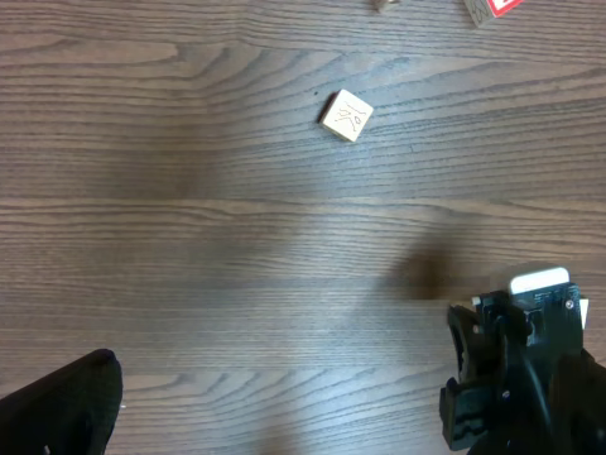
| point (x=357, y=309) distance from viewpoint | 14.9 in |
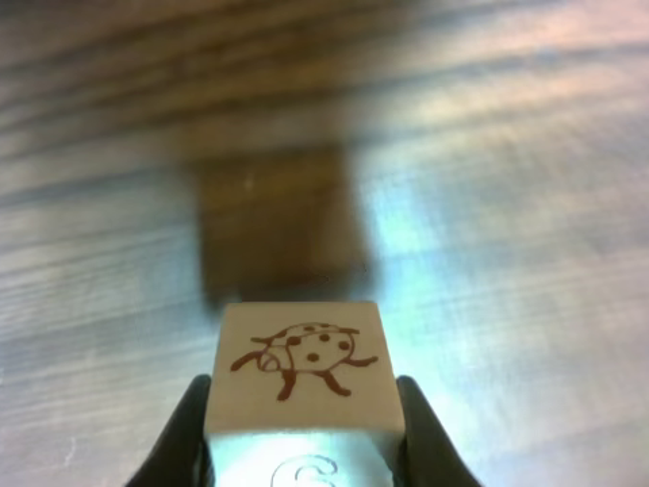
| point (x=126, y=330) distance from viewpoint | 4.2 in |
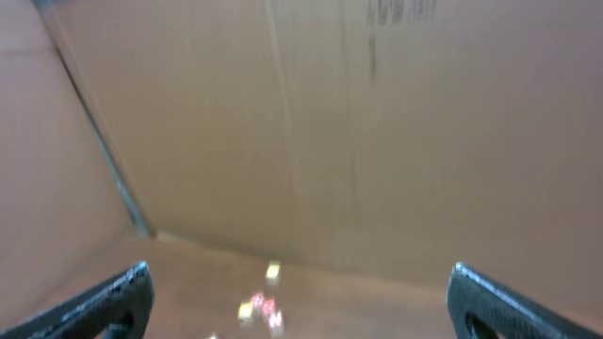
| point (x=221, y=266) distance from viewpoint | 36.1 in |
